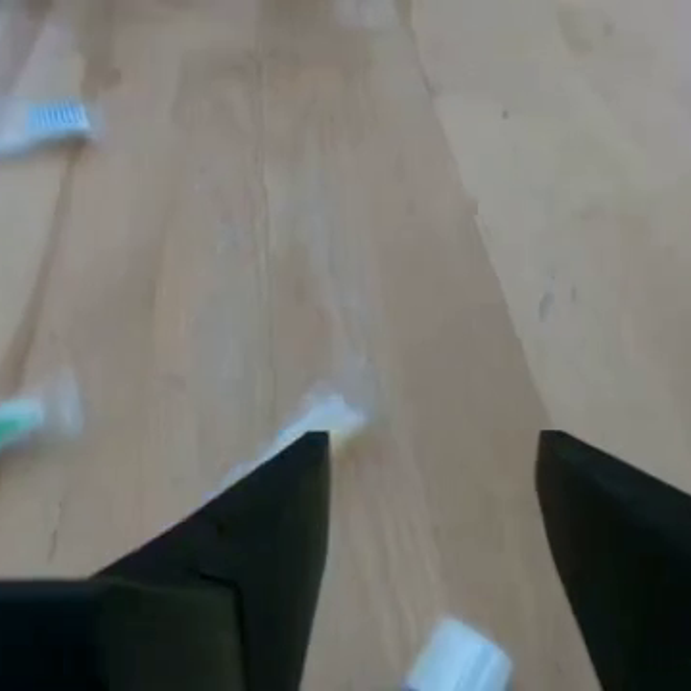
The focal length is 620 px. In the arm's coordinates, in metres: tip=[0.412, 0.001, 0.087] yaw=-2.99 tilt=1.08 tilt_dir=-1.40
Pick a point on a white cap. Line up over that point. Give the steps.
White cap: at (461, 663)
Spot straight below the gripper: (422, 620)
Gap right in the picture ~ 0.010 m
Gap up in the picture ~ -0.012 m
Picture right, in the arm's axes = (cos(yaw), sin(yaw)) = (cos(-2.99), sin(-2.99)) = (-0.989, -0.151)
Picture up, in the arm's axes = (-sin(yaw), cos(yaw)) = (0.151, -0.989)
Move = gap right * picture right + gap up * picture up = 0.010 * (-0.989, -0.151) + (-0.012) * (0.151, -0.989) = (-0.012, 0.010) m
Goal = tip + move = (0.412, 0.001) + (-0.012, 0.010) = (0.400, 0.011) m
Distance to move = sqrt((-0.012)**2 + 0.010**2) = 0.016 m
Already lined up (within 0.02 m)? 0.016 < 0.02, so yes
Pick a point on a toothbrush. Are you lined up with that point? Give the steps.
Toothbrush: at (52, 123)
Spot straight below the gripper: (422, 620)
Gap right in the picture ~ -0.180 m
Gap up in the picture ~ 0.238 m
Picture right, in the arm's axes = (cos(yaw), sin(yaw)) = (cos(-2.99), sin(-2.99)) = (-0.989, -0.151)
Picture up, in the arm's axes = (-sin(yaw), cos(yaw)) = (0.151, -0.989)
Move = gap right * picture right + gap up * picture up = -0.180 * (-0.989, -0.151) + 0.238 * (0.151, -0.989) = (0.214, -0.208) m
Goal = tip + move = (0.412, 0.001) + (0.214, -0.208) = (0.626, -0.207) m
Distance to move = sqrt(0.214**2 + (-0.208)**2) = 0.298 m
Lined up (within 0.02 m)? 0.298 >= 0.02, so no
